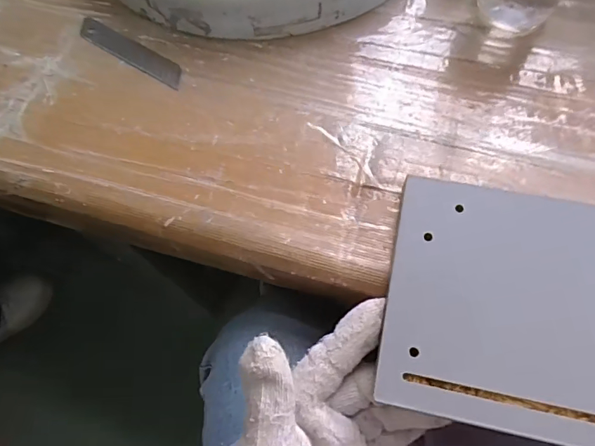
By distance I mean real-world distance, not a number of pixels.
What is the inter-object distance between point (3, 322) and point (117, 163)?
2.808ft

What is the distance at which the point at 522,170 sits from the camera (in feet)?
0.936

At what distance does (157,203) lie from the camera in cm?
28.7

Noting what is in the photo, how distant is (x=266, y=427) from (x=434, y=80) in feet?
0.791

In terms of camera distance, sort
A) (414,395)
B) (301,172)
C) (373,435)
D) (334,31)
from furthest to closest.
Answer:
(334,31) → (301,172) → (373,435) → (414,395)

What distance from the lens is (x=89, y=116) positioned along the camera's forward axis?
1.025 ft

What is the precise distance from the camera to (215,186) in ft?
0.948

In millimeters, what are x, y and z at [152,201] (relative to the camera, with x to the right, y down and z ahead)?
(-91, -13, 288)

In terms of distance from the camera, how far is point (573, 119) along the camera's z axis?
0.983 feet

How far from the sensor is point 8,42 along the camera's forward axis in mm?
343

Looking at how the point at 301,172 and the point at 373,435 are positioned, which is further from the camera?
the point at 301,172

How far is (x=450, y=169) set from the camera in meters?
0.286

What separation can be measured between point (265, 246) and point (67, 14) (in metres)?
0.247

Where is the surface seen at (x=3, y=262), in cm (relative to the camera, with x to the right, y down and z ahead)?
(-59.7, 7.9, 93.3)

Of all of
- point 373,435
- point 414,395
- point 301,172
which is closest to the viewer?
point 414,395

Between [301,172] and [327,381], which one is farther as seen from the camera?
[301,172]

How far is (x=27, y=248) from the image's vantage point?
3.118 ft

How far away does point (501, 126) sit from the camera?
0.298 metres

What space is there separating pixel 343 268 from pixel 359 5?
196mm

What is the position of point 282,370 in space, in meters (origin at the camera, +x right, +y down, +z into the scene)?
(-0.007, 0.070, 0.218)

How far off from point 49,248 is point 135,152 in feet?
2.598

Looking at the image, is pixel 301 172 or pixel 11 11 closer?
pixel 301 172

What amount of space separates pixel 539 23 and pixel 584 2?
4.0 centimetres
